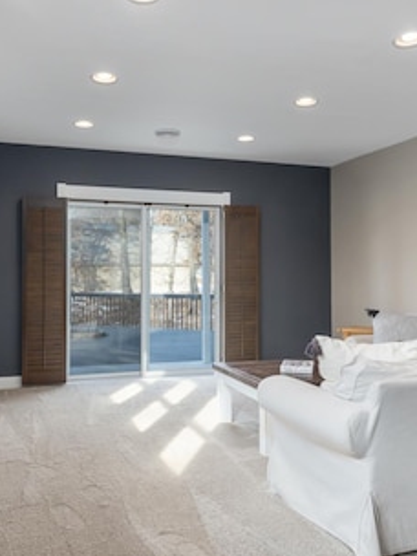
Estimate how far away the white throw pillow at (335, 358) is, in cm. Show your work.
Endpoints: (332, 337), (332, 381)
True size ≈ 20.5 cm
Size in pixels = 381 - 337 = 44 px
Focal length ≈ 560 px
Depth = focal length * true size / size in pixels = 560 * 20.5 / 44 = 260.9 cm
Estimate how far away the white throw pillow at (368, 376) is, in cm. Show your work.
Endpoints: (346, 400), (412, 361)
True size ≈ 31.1 cm
Size in pixels = sqrt((412 - 346)^2 + (400 - 361)^2) = 77 px
Depth = focal length * true size / size in pixels = 560 * 31.1 / 77 = 226.2 cm
